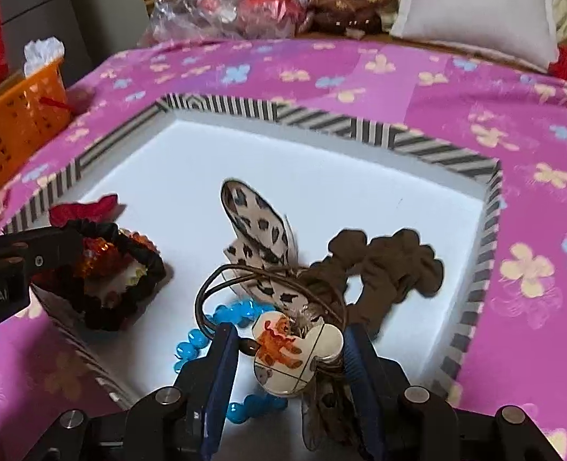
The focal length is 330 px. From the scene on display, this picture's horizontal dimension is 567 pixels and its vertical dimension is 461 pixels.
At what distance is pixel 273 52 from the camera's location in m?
0.516

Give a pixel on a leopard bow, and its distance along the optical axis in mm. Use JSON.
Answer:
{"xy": [255, 228], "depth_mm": 150}

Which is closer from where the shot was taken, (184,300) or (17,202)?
(184,300)

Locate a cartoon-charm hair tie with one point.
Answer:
[290,347]

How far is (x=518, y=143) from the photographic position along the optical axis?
260mm

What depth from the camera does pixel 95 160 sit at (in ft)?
0.929

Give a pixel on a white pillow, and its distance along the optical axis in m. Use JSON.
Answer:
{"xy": [478, 2], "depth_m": 0.521}

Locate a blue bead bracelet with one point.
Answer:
[195,344]

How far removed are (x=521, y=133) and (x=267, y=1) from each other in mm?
687

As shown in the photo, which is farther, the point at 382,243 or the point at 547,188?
the point at 547,188

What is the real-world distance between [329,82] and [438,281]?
313mm

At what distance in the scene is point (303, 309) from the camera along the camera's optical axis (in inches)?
5.77

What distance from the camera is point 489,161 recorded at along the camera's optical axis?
183 mm

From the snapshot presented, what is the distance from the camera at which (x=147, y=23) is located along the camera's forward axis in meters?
1.144

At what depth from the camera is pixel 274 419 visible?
0.132 metres

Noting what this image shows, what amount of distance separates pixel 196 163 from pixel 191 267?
11.6 cm

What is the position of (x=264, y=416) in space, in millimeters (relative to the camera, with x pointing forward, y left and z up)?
(134, 9, -84)

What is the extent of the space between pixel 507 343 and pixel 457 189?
116 mm

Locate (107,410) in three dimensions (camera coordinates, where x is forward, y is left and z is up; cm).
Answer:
(14.2, 9.7, -9.7)

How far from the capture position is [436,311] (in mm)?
158

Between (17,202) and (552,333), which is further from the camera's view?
(17,202)
